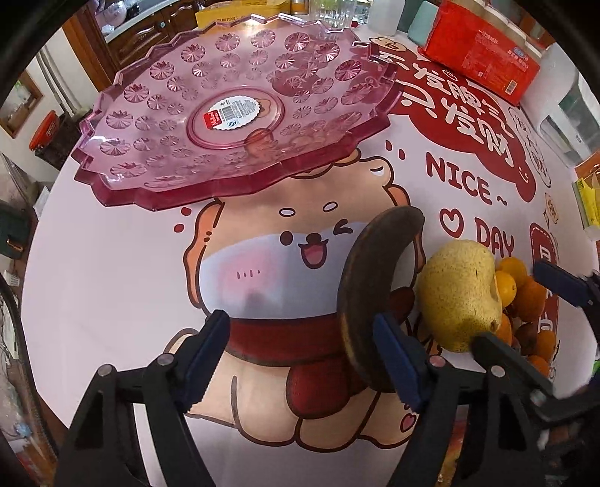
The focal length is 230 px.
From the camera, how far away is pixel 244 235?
160 millimetres

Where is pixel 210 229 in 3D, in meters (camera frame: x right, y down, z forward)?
(-0.065, -0.018, 0.160)

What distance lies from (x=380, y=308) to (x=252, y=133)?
17.3cm

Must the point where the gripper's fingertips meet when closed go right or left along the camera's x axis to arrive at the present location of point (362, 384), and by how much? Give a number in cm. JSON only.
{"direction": "right", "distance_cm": 4.4}

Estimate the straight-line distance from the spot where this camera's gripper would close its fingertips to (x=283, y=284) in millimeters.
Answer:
28

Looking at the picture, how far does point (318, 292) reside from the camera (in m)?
0.152

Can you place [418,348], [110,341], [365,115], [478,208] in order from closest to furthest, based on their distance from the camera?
[418,348] < [365,115] < [110,341] < [478,208]

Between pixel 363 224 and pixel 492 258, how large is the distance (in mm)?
97

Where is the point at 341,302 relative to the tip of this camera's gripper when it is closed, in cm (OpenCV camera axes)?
(2.5, -0.7, -0.1)

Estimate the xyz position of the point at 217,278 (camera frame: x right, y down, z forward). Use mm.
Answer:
(-56, 16, 151)

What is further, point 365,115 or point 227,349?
point 227,349

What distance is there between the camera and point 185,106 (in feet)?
0.610

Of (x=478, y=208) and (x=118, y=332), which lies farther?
(x=478, y=208)

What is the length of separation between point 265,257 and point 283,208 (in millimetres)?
39

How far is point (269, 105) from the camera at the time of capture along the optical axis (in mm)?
192

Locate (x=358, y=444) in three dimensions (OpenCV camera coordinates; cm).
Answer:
(4.4, 14.1, 12.3)

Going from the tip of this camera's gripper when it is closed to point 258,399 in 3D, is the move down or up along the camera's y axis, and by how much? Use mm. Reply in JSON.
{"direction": "down", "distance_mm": 63}

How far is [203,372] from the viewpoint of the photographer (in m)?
0.068

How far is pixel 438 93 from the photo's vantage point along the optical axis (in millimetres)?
227

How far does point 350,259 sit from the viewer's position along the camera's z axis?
0.135 meters

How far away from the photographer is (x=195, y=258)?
0.505 feet

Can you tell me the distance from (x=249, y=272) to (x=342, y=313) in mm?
67

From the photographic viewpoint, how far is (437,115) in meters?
0.210

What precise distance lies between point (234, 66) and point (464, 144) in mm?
285

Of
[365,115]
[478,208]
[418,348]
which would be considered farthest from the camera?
[478,208]

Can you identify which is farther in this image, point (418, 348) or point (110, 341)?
point (110, 341)

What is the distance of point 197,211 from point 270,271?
0.243 ft
